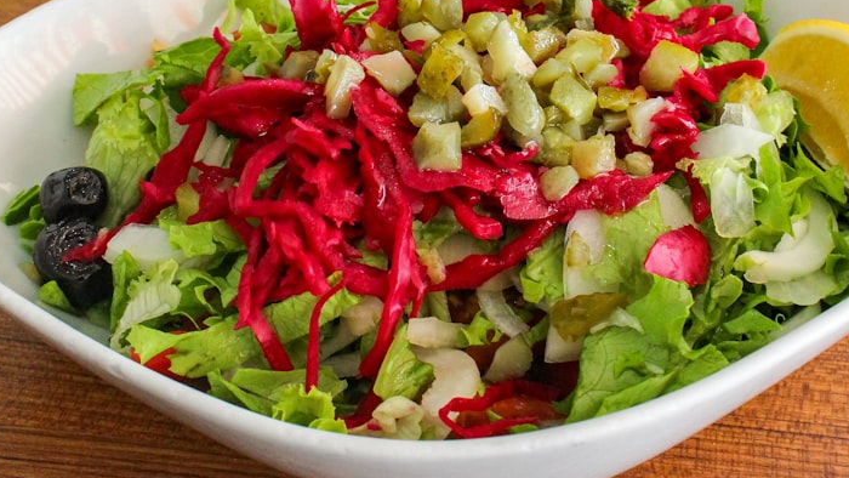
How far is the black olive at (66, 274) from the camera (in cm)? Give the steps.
Opposite edges: (59, 222), (85, 312)
Actual span ≈ 2.4 cm
Span in the image = √((85 − 59)² + (312 − 222)²) = 94 px
Focal length ≈ 1550 px
Distance = focal length × actual span / span in the image = 1550 × 2.4 / 94 = 39.6 cm
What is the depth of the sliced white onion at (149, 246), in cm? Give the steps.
Opposite edges: (104, 255), (185, 259)
Actual span ≈ 2.1 cm
Span in the image = √((185 − 104)² + (259 − 255)²) = 81 px
Distance = focal length × actual span / span in the image = 1550 × 2.1 / 81 = 40.2 cm
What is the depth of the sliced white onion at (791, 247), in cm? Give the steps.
Opposite edges: (749, 281), (831, 207)
Actual span ≈ 2.8 cm
Span in the image = √((831 − 749)² + (281 − 207)²) = 110 px
Distance = focal length × actual span / span in the image = 1550 × 2.8 / 110 = 39.5 cm
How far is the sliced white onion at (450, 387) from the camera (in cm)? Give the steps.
Opposite edges: (443, 349), (443, 437)
Actual span ≈ 2.2 cm
Span in the image = 437 − 349 = 88 px
Distance = focal length × actual span / span in the image = 1550 × 2.2 / 88 = 38.8 cm
